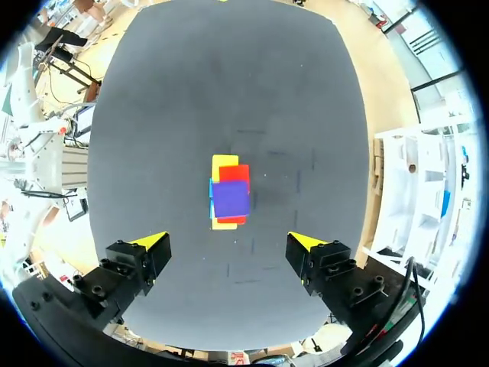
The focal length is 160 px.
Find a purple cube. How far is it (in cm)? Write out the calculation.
Position in the image: (230, 194)
Opposite edges: (229, 181), (232, 216)
Apparent size = sqrt((232 - 229)^2 + (216 - 181)^2) = 35 px
Actual size: about 3.5 cm
Distance from the camera = focal length * actual size / apparent size = 160 * 3.5 / 35 = 16.0 cm
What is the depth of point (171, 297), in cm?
28.5
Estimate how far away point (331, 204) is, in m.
0.295
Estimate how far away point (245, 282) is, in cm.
29.2
